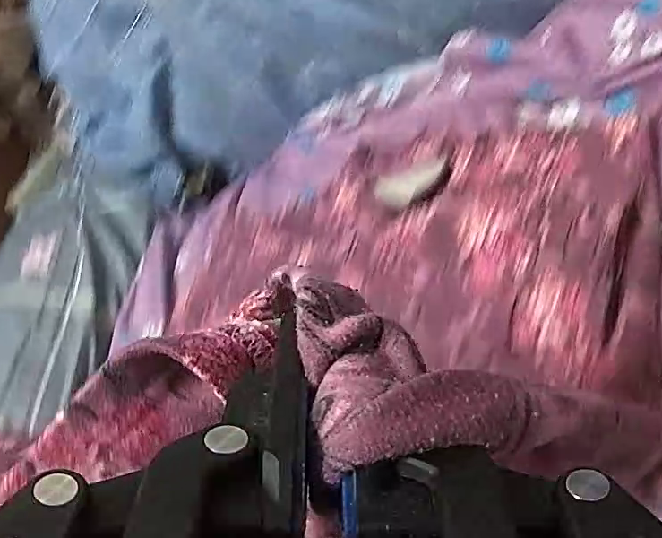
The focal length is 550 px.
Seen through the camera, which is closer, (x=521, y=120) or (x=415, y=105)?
(x=521, y=120)

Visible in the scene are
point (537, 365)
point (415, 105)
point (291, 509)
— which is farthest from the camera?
point (415, 105)

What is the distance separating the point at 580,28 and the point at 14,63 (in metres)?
0.871

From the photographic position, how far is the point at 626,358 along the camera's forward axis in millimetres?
254

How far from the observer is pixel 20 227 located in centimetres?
79.4

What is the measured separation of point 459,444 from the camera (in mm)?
82

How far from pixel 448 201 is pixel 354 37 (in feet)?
0.794

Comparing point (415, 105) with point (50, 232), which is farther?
point (50, 232)

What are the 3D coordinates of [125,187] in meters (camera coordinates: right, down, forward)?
(-0.303, -0.114, 0.769)

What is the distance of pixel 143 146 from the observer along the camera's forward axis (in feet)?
2.427

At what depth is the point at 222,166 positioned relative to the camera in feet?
2.378

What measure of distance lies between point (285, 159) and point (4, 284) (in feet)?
1.484

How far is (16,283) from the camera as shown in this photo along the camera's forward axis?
2.274 ft

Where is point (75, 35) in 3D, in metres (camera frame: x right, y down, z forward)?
(-0.385, -0.340, 0.708)

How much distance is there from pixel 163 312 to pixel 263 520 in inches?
21.42

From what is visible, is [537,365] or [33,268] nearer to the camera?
[537,365]

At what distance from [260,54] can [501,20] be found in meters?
0.278

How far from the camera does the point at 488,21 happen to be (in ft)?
1.541

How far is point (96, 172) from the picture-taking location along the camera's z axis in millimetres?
792

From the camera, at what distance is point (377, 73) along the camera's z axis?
55.1cm

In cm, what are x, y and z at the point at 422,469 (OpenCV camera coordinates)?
(1.3, 3.0, 7.7)

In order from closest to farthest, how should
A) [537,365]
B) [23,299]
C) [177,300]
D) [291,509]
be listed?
1. [291,509]
2. [537,365]
3. [177,300]
4. [23,299]

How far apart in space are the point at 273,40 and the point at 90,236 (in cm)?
37.5
